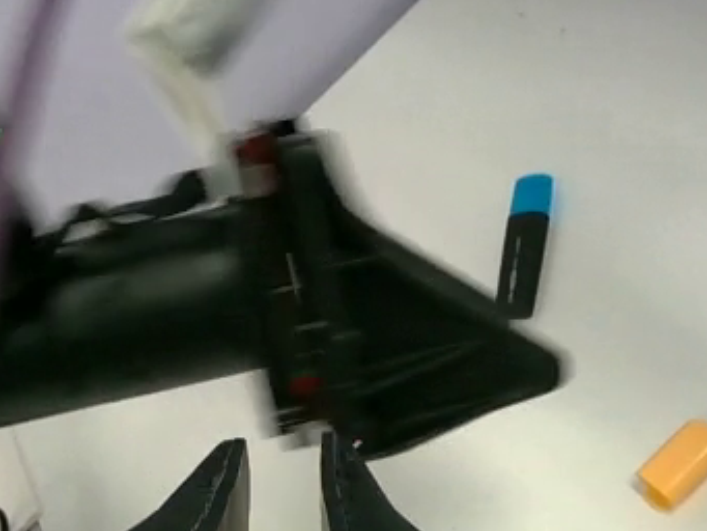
The depth of the spot at pixel <21, 500> is 64.0 cm.
The spot at pixel <73, 488> appears at a camera distance of 61.9 cm.
In the real scene, the spot at pixel <96, 476> and the spot at pixel <550, 113> are separated by 43.3 cm, point to point.
The distance from the spot at pixel <307, 264> to the spot at pixel <73, 488> is 47.4 cm.
The spot at pixel <233, 399> sits 58.7 cm from the camera.
